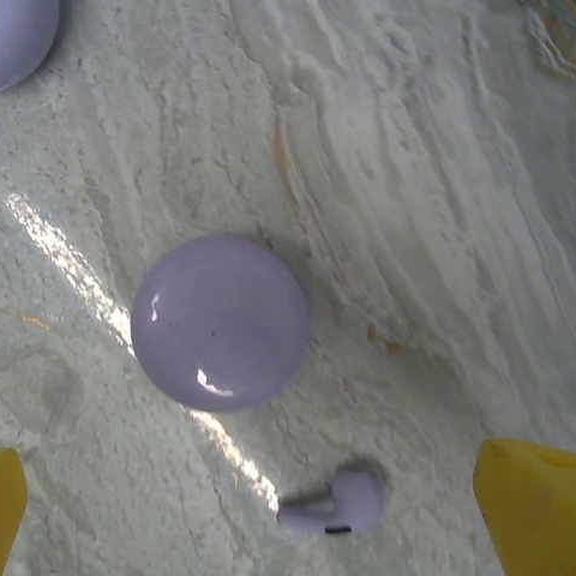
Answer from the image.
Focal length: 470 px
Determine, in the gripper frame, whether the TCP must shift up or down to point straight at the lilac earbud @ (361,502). Down
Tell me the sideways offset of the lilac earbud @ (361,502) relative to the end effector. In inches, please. Right 1.3 inches
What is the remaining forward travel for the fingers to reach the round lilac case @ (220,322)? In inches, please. Approximately 1.7 inches
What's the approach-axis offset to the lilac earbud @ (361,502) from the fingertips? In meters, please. Approximately 0.027 meters
